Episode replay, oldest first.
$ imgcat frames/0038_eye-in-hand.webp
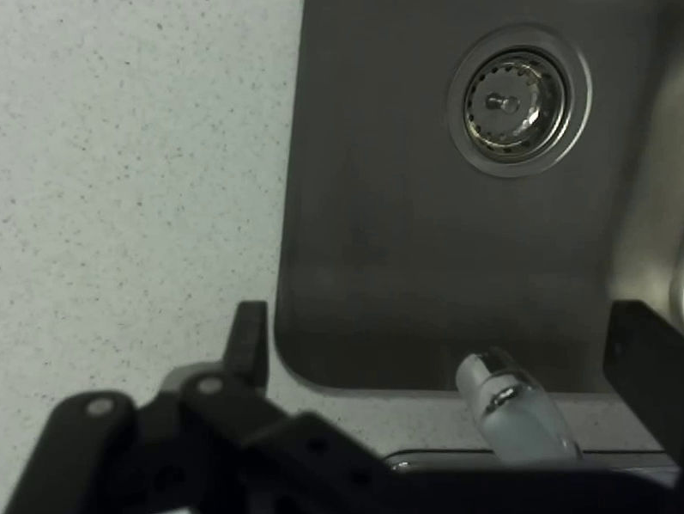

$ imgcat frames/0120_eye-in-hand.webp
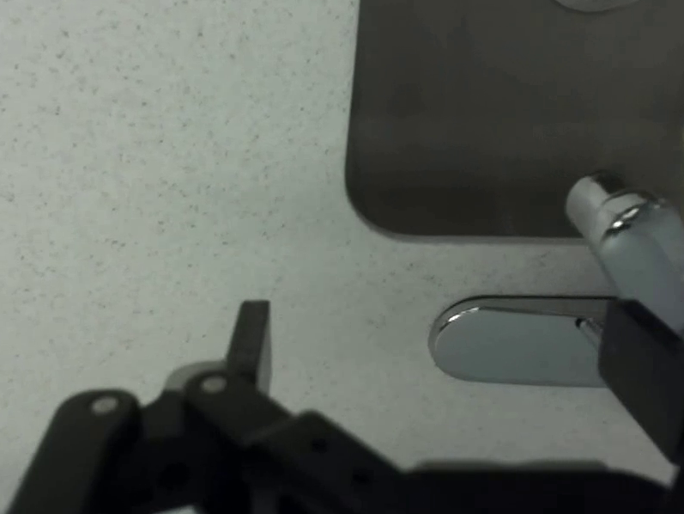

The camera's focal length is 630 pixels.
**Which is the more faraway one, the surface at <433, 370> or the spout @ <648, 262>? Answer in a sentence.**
In this photo, of the surface at <433, 370> and the spout @ <648, 262>, the more distant one is the surface at <433, 370>.

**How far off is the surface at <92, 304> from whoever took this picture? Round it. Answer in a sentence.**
The distance between the lens and the surface at <92, 304> is 34 centimeters.

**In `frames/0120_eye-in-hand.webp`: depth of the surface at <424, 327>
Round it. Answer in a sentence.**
The camera depth at the surface at <424, 327> is 38 centimeters.

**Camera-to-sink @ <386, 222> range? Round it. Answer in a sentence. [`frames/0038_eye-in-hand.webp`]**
The distance between the lens and the sink @ <386, 222> is 49 centimeters.

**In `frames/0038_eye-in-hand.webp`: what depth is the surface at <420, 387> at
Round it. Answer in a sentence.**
Seen from the camera, the surface at <420, 387> lies at a depth of 39 centimeters.

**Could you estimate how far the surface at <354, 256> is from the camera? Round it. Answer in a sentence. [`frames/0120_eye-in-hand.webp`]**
The estimated depth of the surface at <354, 256> from the camera is 35 centimeters.

